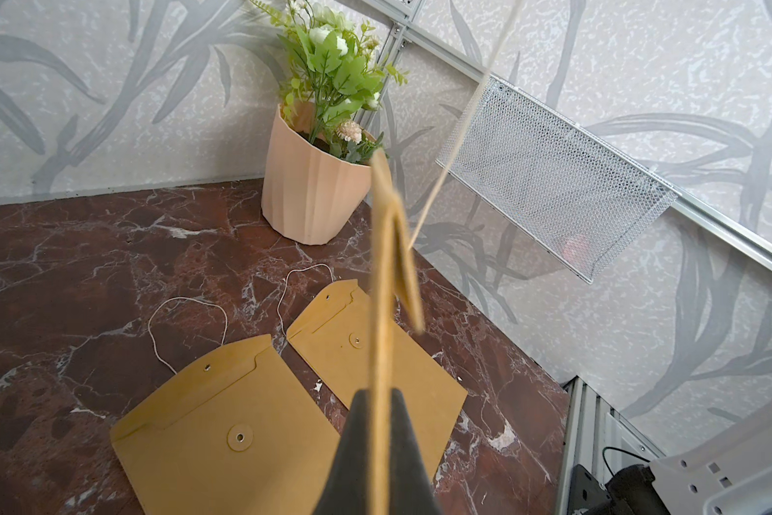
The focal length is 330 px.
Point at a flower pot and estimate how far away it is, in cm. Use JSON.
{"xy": [317, 187], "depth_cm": 51.6}
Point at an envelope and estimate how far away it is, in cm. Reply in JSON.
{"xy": [229, 442], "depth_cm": 32.4}
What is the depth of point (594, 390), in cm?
67.3
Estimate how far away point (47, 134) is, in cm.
42.5
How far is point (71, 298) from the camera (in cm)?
35.8
